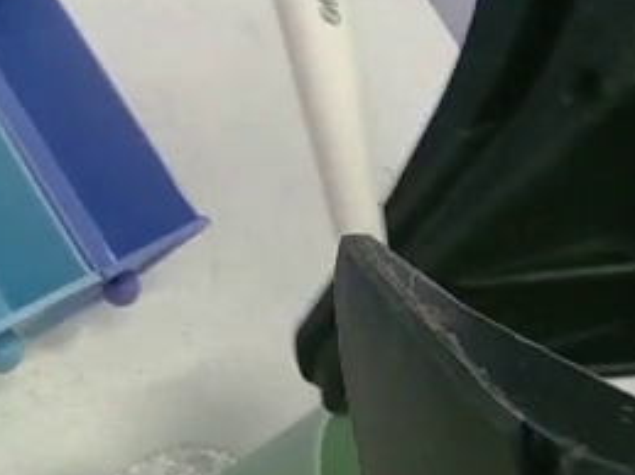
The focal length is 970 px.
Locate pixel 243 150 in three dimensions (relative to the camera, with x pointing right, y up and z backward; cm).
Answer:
(-4.8, 5.6, -62.0)

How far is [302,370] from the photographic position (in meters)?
0.21

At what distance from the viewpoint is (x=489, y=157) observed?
7.97 inches

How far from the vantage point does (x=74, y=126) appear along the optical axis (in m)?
0.50

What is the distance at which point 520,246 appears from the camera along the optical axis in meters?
0.20

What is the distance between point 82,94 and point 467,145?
1.050 feet

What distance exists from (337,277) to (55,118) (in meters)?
0.39

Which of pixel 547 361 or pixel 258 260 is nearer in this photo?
pixel 547 361

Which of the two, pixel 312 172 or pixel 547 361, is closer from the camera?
pixel 547 361

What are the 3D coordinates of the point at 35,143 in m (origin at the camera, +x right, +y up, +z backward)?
(-0.154, 0.051, -0.510)

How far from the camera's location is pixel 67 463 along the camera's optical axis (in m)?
0.45

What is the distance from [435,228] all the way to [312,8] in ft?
0.18

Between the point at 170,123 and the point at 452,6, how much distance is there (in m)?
0.39

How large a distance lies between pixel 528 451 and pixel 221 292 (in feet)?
1.60

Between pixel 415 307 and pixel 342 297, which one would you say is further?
pixel 342 297

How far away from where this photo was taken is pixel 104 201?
50.4 centimetres

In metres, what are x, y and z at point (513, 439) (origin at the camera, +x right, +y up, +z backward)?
(0.014, -0.015, -0.076)

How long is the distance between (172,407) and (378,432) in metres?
0.40

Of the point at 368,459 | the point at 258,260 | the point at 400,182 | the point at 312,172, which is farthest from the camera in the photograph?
the point at 312,172

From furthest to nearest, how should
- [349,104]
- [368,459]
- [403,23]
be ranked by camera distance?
[403,23]
[349,104]
[368,459]

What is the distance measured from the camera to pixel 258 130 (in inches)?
25.07

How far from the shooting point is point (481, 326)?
0.350ft

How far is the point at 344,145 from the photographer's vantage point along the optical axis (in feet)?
0.60
